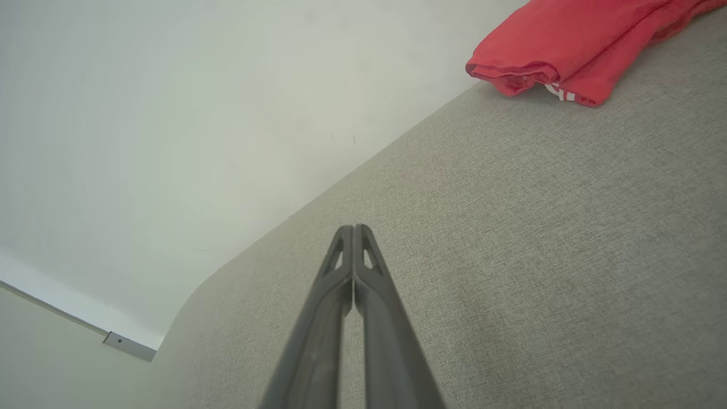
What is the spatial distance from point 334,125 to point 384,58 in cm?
16.2

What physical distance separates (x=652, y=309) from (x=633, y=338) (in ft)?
0.057

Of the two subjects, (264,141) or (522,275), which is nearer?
(522,275)

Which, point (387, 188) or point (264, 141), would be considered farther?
point (264, 141)

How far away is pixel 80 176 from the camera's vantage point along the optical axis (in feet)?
2.275

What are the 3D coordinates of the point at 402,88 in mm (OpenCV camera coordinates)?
(77, -274, 553)

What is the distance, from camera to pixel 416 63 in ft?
1.731

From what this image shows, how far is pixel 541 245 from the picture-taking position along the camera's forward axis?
0.180 m

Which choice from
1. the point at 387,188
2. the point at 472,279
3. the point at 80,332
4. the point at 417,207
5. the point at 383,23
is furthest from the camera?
the point at 80,332

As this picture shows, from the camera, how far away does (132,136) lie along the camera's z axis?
0.625m

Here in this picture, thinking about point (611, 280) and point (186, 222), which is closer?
point (611, 280)

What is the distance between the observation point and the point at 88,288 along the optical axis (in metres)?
0.967

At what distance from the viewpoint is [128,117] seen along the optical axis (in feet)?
1.969

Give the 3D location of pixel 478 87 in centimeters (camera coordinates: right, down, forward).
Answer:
(15.9, -19.3, 38.5)

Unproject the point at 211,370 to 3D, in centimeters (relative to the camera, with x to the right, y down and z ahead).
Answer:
(-19.2, 18.1, 34.2)

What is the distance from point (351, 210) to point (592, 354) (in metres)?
0.281

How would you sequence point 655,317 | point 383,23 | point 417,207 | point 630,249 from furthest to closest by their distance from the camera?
1. point 383,23
2. point 417,207
3. point 630,249
4. point 655,317

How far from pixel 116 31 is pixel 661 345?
83.6cm

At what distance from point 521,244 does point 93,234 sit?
1.116 m

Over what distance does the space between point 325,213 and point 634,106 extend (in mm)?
350

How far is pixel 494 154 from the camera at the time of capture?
0.258 metres

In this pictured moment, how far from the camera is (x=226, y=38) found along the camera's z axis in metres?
0.508

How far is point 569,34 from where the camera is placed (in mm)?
225
